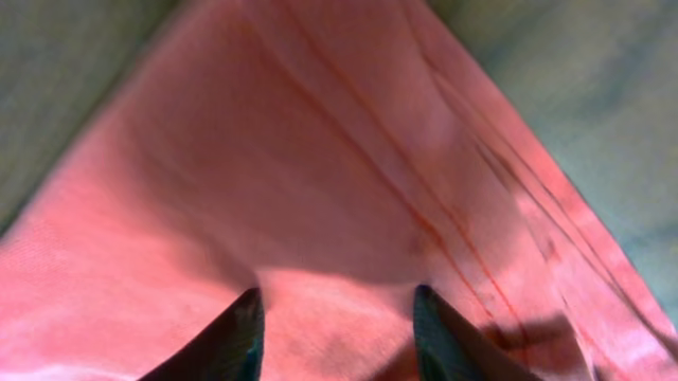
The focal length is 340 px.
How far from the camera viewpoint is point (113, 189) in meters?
0.09

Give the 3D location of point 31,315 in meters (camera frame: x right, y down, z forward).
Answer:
(-0.108, 0.045, 0.121)

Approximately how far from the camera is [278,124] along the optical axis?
0.263 feet

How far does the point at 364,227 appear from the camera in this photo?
9.0 cm

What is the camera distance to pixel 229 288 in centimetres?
10.5

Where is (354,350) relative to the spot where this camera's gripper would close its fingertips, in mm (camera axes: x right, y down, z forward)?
(6, 17, 16)

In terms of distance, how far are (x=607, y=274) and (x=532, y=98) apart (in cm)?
5.3

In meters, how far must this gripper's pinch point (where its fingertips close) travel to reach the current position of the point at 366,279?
0.01

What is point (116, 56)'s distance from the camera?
0.08 meters

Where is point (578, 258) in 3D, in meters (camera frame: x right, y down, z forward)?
(0.062, 0.018, 0.086)

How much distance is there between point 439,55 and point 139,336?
0.13m

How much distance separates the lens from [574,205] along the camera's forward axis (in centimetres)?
8.1

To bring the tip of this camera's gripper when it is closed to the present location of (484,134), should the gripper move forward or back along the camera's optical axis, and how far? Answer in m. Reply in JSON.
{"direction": "back", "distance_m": 0.019}

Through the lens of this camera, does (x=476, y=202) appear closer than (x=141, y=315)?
Yes

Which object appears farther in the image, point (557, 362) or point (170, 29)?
point (557, 362)

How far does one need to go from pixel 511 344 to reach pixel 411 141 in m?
0.07

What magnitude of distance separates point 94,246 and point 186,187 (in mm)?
40

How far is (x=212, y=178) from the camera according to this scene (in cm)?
8.8

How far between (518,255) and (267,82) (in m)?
0.07

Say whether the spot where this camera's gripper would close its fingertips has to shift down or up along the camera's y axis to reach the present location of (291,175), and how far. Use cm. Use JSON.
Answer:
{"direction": "up", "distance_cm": 3.8}

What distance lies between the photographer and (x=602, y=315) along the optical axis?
0.304 ft

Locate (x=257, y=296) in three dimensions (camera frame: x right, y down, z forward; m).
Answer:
(-0.020, 0.028, 0.089)

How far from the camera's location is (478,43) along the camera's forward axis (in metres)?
0.07
